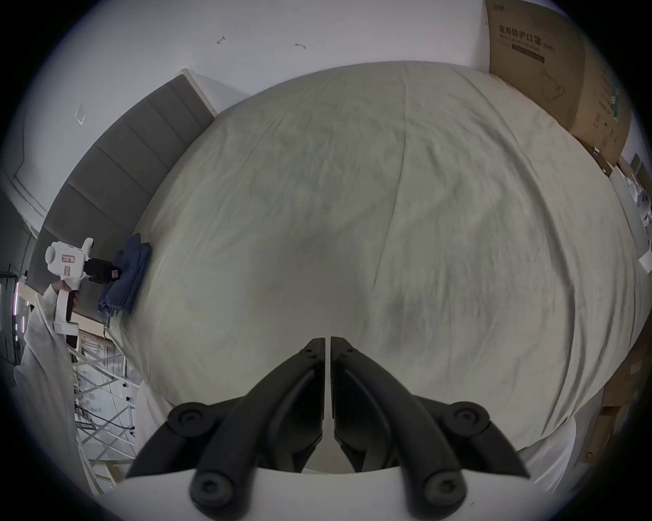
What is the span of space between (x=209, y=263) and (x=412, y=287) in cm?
24.3

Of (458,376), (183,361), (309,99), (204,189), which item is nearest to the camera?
(458,376)

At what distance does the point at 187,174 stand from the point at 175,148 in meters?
0.385

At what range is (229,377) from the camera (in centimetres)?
16.2

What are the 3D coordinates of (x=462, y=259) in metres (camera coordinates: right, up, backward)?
(0.122, 0.001, -0.145)

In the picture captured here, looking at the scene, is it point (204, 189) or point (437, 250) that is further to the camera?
point (204, 189)

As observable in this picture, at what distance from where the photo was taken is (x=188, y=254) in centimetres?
25.4

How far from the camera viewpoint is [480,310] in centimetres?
12.3

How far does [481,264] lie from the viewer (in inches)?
5.40

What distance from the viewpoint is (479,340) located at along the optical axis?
0.375ft

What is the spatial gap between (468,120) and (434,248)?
28.7 centimetres

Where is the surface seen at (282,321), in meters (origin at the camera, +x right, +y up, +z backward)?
(-0.040, -0.057, -0.172)

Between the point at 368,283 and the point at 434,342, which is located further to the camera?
the point at 368,283

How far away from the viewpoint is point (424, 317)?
0.137 metres

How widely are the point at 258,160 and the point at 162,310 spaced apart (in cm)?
30.4

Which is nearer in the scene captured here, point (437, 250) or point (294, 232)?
point (437, 250)

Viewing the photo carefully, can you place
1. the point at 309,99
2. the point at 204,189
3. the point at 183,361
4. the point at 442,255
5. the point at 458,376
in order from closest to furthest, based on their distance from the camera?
1. the point at 458,376
2. the point at 442,255
3. the point at 183,361
4. the point at 204,189
5. the point at 309,99

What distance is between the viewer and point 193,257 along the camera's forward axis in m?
0.247

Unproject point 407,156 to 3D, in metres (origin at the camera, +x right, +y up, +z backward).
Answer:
(0.105, 0.135, -0.211)

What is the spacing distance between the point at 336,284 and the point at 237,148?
40.0 centimetres

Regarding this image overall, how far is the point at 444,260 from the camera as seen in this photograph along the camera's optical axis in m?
0.150

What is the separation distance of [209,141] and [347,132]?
1.730ft

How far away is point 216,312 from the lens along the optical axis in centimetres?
19.6
